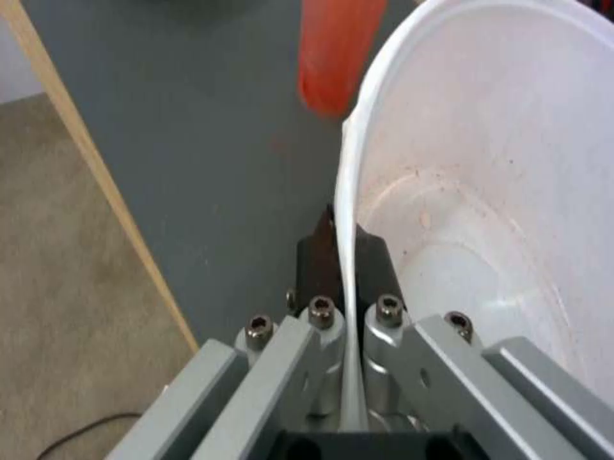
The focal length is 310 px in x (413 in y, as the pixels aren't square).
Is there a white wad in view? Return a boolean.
false
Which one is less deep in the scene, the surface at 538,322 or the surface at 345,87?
surface at 538,322
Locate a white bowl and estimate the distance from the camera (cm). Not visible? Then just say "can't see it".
486,192, 21.6cm
